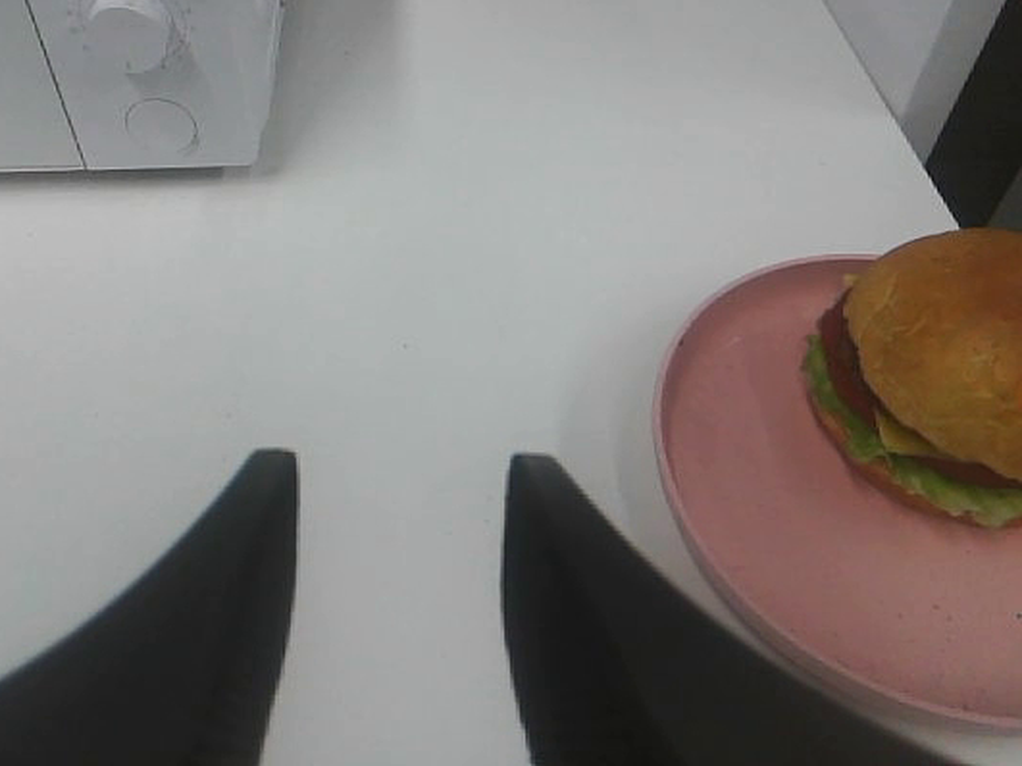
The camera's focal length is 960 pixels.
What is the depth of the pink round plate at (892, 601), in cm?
34.0
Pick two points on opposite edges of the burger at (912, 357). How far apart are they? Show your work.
Physical size ≈ 9.4 cm
Edge pixels: (912, 243), (912, 505)
Size in pixels = 505 − 243 = 262 px
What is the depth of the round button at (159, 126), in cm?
43.1
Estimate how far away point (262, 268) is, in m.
0.441
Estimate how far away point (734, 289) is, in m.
0.395
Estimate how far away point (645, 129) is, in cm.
50.0
